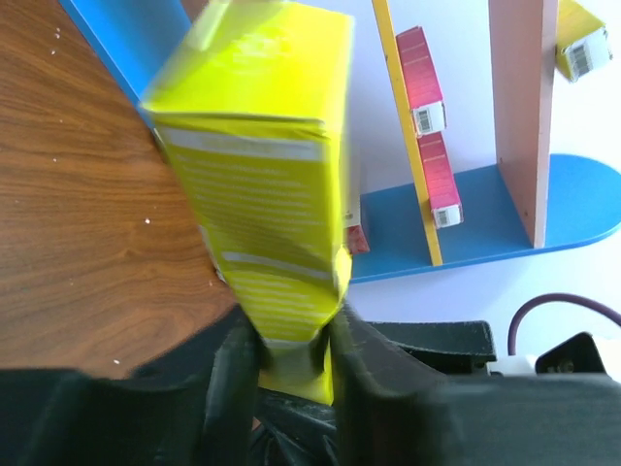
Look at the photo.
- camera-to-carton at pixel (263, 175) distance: 0.065 meters
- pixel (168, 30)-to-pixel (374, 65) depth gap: 0.272 meters
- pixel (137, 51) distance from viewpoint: 0.406 meters
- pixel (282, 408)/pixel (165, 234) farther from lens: pixel (165, 234)
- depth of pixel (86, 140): 0.336 meters
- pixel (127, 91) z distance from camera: 0.391 meters
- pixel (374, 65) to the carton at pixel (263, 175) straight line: 0.758 meters
